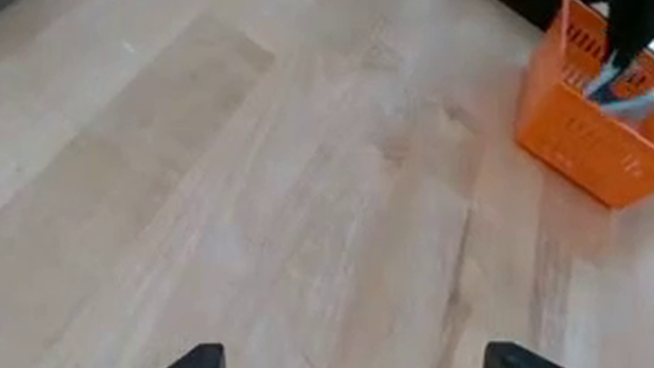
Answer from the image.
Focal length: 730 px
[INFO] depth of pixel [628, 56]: 51.5 centimetres
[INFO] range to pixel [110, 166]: 30.2 centimetres
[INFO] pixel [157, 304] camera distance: 26.9 centimetres
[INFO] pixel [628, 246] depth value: 48.4 centimetres
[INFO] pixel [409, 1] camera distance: 55.8 centimetres
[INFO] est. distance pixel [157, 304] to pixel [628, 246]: 33.9 centimetres
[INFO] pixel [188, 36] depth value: 39.0 centimetres
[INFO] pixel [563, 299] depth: 40.6 centimetres
